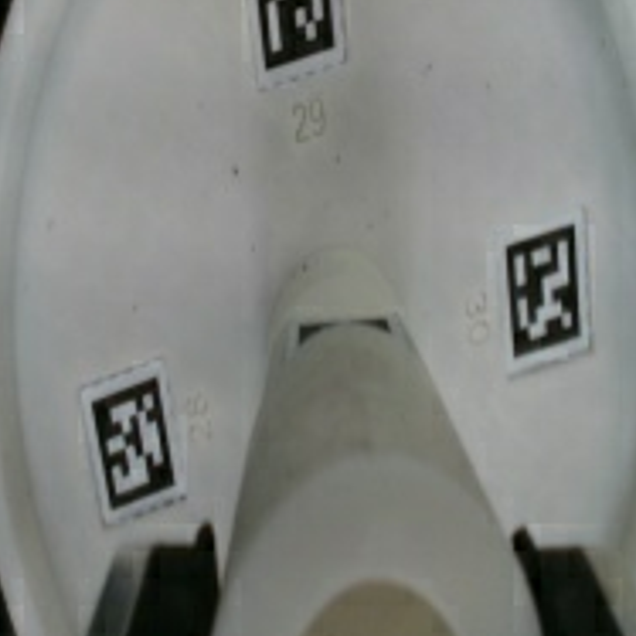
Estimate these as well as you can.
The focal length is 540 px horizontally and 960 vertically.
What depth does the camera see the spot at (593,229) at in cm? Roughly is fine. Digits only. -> 16
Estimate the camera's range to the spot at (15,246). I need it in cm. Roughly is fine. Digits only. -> 15
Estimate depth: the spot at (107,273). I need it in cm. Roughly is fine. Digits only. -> 16
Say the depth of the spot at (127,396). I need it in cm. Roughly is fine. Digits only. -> 16
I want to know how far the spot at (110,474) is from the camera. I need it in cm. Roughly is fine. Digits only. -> 16
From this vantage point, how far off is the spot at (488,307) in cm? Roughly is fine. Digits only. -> 16
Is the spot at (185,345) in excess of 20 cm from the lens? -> no
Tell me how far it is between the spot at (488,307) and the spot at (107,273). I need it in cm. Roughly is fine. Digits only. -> 11
